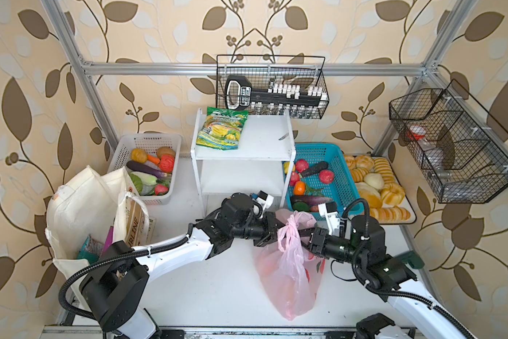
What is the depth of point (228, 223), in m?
0.64
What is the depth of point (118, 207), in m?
0.74
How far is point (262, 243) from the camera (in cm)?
72.0
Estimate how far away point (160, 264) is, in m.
0.49
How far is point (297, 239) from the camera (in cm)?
68.1
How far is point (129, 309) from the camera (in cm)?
45.8
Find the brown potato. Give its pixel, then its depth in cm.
(141, 156), 114.0 cm
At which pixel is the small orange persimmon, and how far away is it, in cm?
(299, 186), 104.3 cm
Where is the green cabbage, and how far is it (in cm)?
(139, 185), 103.7 cm
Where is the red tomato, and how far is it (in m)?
(166, 161), 1.093 m
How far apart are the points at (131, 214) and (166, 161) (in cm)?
31.6
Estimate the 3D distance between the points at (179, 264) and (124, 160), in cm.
73.0
